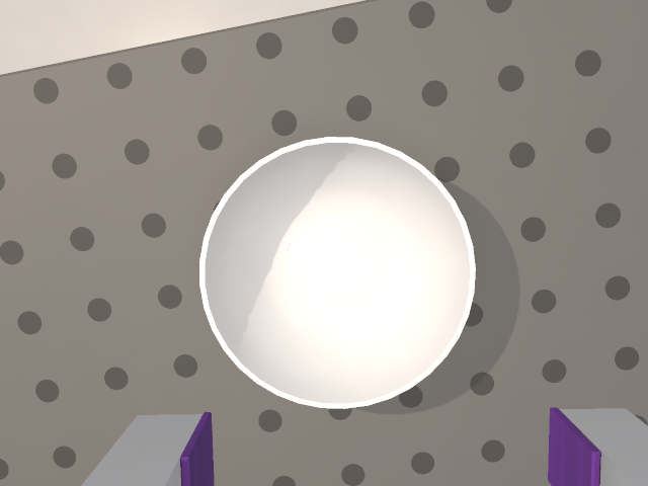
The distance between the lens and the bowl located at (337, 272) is 0.361 m.
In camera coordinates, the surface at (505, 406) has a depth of 0.374 m.
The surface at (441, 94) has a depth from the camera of 0.350 m.
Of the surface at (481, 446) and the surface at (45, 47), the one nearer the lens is the surface at (481, 446).
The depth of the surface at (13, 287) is 0.370 m.
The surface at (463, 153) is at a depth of 0.355 m.
